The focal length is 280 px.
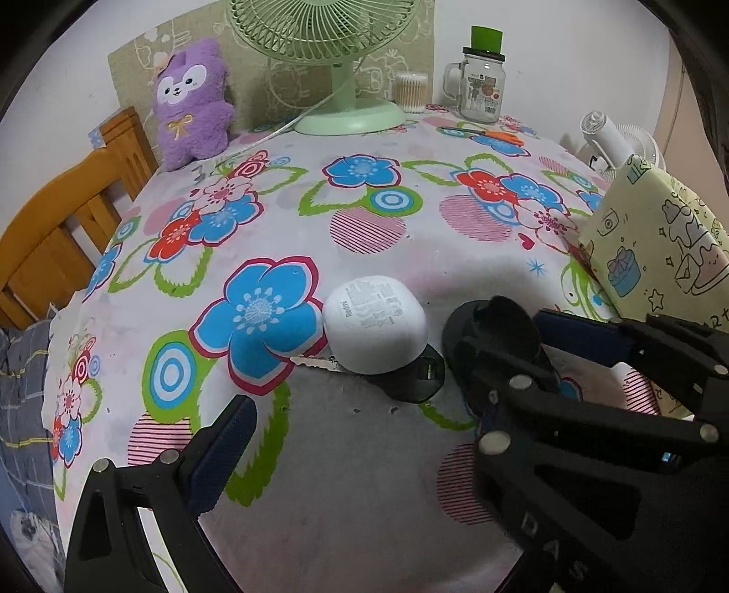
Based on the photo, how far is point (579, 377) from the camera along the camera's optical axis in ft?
0.397

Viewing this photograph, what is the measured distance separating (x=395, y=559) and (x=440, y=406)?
0.073m

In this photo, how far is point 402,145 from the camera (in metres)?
0.283

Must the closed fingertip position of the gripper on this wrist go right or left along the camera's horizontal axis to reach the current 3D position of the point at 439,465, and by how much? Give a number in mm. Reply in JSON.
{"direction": "right", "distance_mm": 31}

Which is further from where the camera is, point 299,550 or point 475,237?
point 475,237

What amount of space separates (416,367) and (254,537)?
11.0 centimetres

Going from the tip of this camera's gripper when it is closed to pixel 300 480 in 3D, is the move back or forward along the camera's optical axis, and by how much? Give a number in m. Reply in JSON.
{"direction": "back", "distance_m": 0.027}

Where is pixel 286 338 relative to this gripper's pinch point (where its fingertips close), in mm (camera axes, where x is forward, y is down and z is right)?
(13, -24, -43)

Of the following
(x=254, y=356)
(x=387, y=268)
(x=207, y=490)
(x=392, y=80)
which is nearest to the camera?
(x=207, y=490)

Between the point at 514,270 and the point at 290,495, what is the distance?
0.595 ft

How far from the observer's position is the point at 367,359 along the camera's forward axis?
0.115 meters

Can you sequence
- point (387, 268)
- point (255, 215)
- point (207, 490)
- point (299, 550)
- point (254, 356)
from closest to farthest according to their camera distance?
point (207, 490), point (299, 550), point (254, 356), point (387, 268), point (255, 215)

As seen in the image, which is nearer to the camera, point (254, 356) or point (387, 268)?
point (254, 356)

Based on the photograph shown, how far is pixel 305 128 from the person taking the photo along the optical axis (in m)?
0.325

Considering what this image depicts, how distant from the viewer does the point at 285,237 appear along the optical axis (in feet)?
0.622

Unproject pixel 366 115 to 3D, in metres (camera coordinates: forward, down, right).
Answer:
(0.313, -0.280, -0.002)

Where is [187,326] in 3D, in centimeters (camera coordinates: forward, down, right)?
(15.0, 0.5, -11.3)

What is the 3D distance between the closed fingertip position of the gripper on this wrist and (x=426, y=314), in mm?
53

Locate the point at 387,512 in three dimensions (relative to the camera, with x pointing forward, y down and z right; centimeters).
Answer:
(9.5, 7.9, 0.8)

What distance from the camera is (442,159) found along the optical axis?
26.1cm

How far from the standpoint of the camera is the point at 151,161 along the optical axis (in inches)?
13.24

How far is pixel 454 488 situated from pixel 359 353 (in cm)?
7.2

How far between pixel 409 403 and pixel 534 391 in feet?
0.213

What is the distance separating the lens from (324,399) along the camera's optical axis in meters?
0.125

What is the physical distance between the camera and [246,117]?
0.371 m

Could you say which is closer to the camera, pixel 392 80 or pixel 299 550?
pixel 299 550

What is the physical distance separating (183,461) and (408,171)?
0.275 metres
